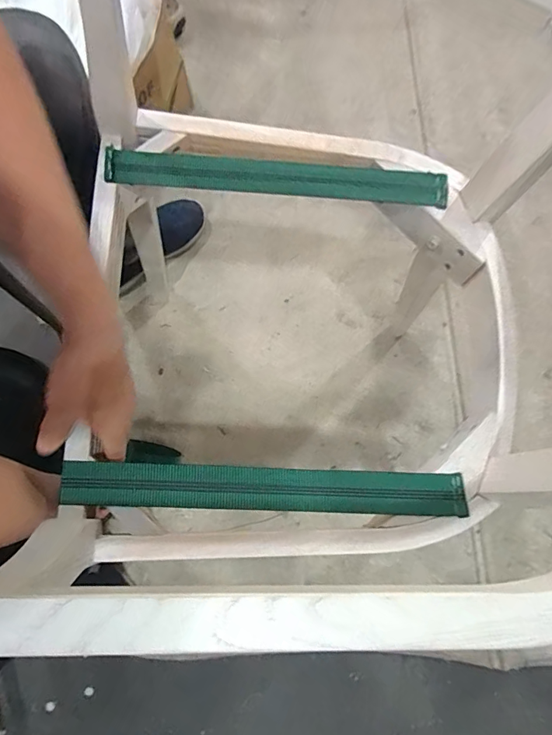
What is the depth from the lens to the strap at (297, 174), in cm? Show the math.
Edge pixels: (105, 165), (448, 192)
True size parallel to the image plane ≈ 40.2 cm
Size in pixels = sqrt((448 - 105)^2 + (192 - 165)^2) = 344 px
Focal length ≈ 440 px
Distance from the camera = focal length * true size / size in pixels = 440 * 40.2 / 344 = 51.4 cm
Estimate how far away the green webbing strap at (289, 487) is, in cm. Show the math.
Edge pixels: (61, 481), (466, 495)
True size parallel to the image plane ≈ 40.8 cm
Size in pixels = sqrt((466 - 61)^2 + (495 - 481)^2) = 405 px
Distance from the camera = focal length * true size / size in pixels = 440 * 40.8 / 405 = 44.3 cm
